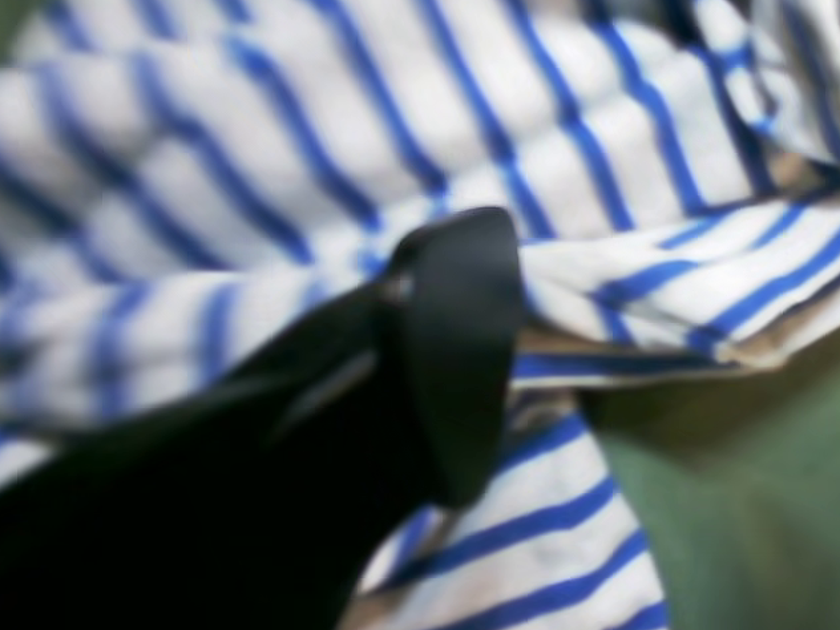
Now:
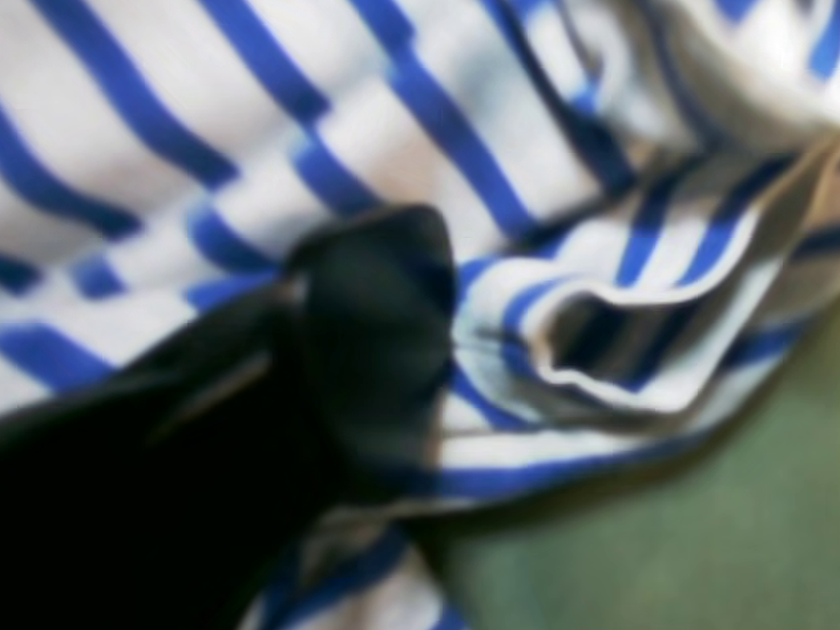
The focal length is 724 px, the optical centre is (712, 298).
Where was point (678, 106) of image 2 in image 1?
[826, 136]
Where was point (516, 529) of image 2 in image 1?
[653, 424]
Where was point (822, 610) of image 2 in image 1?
out of view
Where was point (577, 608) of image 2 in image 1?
[691, 484]
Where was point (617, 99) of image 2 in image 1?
[786, 127]
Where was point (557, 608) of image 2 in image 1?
[677, 482]
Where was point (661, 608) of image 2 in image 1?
[749, 489]
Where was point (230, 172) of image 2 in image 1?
[525, 156]
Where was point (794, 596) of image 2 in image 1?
out of view
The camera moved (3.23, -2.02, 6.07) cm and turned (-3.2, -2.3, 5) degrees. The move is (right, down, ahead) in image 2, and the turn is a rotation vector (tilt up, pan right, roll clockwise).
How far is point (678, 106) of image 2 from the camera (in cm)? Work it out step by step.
Same point in image 1: (826, 136)
Lens distortion: small
Corrected for the turn = (826, 136) rotated by (3.2, 2.3, -5) degrees = (841, 81)
Shift in x = 841 - 678 = 163 px
Pixels from centre = 841 - 712 = 129 px
Depth = (focal length * move right - pixels from centre * move ahead) / shift = (724 * 3.23 - 129 * 6.07) / 163 = (2338.52 - 783.03) / 163 = 1555.49 / 163 = 9.5 cm
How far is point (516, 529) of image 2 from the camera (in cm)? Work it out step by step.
Same point in image 1: (653, 424)
Lens distortion: small
Corrected for the turn = (653, 424) rotated by (3.2, 2.3, -5) degrees = (692, 386)
Shift in x = 692 - 516 = 176 px
Pixels from centre = 692 - 712 = -20 px
Depth = (focal length * move right - pixels from centre * move ahead) / shift = (724 * 3.23 - (-20) * 6.07) / 176 = (2338.52 - (-121.4)) / 176 = 2459.92 / 176 = 14.0 cm
